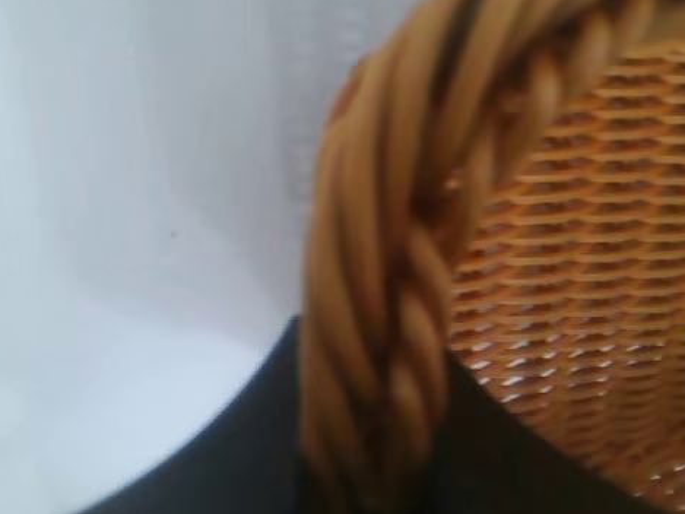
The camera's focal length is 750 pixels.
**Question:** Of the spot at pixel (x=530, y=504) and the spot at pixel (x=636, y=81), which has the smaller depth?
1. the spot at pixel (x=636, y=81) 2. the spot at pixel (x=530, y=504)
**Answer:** 2

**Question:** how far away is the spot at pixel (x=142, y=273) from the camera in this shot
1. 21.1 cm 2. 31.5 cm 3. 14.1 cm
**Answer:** 1

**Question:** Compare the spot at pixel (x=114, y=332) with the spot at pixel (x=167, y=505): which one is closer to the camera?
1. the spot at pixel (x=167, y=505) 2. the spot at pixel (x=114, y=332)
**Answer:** 1

